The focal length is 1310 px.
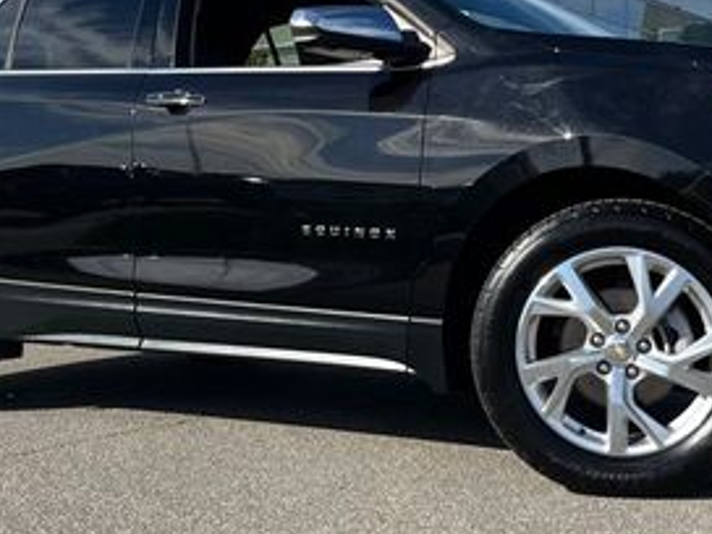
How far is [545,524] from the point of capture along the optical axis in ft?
12.3

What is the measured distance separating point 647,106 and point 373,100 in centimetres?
93

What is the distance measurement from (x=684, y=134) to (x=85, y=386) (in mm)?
3355

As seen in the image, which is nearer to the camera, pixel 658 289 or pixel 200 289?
pixel 658 289

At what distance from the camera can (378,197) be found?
170 inches

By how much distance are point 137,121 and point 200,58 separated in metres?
0.37

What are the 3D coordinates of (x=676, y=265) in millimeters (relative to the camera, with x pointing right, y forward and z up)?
(953, 3868, 5)

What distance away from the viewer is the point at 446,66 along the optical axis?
168 inches

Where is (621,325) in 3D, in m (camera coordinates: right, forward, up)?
(0.80, 3.92, -0.18)

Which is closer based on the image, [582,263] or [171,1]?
[582,263]

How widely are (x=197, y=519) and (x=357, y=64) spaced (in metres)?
1.61

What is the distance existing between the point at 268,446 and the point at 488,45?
5.41 ft

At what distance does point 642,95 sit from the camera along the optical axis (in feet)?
12.9

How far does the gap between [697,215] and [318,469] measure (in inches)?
59.6

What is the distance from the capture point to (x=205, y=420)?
5.27 metres

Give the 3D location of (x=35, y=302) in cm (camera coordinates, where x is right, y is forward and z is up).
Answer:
(-124, 517, -13)

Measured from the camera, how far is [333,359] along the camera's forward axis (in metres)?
4.47

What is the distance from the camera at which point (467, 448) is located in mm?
4706

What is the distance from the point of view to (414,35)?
4.31 metres

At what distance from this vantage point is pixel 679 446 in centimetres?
387

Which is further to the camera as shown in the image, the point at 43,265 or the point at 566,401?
the point at 43,265
